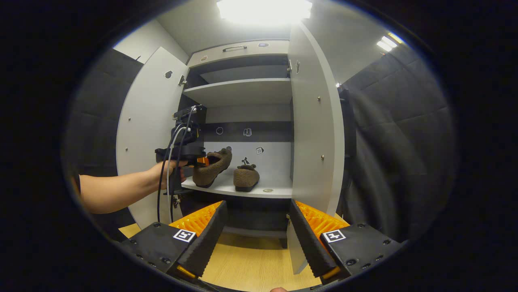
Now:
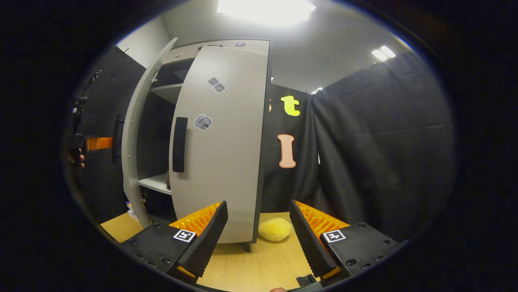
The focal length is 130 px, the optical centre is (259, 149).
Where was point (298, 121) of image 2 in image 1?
hidden
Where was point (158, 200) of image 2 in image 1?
[192, 200]
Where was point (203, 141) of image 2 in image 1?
moved
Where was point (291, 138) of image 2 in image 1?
hidden
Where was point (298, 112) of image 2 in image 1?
hidden
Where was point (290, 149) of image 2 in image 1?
hidden
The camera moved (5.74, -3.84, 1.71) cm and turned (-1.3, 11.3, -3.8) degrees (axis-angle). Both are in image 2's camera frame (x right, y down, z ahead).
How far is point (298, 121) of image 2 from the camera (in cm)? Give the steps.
Same point in image 1: hidden, so can't triangulate
Estimated depth ≈ 106.9 cm
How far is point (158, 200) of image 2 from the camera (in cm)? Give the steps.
Same point in image 1: (192, 200)
Lens distortion: too large to triangulate
Estimated depth ≈ 44.5 cm
